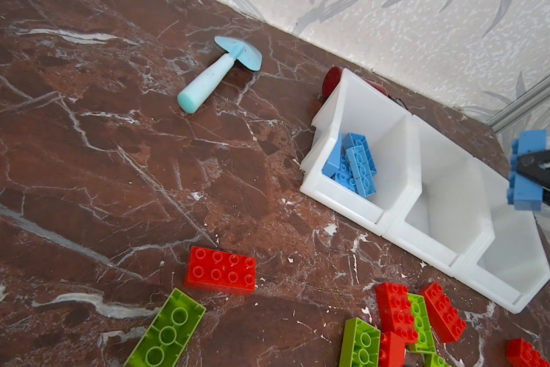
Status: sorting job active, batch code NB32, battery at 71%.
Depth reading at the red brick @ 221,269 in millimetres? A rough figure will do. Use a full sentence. The distance between the lens and the red brick @ 221,269 is 273mm.
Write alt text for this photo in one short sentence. Toy bricks and a light blue tool lie around a white divided bin on a brown marbled surface.
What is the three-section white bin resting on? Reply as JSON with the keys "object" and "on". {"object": "white bin", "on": "brown marbled surface"}
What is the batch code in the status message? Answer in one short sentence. The batch code is NB32.
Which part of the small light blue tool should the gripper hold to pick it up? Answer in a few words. Its long, rounded handle
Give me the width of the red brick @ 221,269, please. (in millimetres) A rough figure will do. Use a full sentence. The red brick @ 221,269 is approximately 32mm in width.
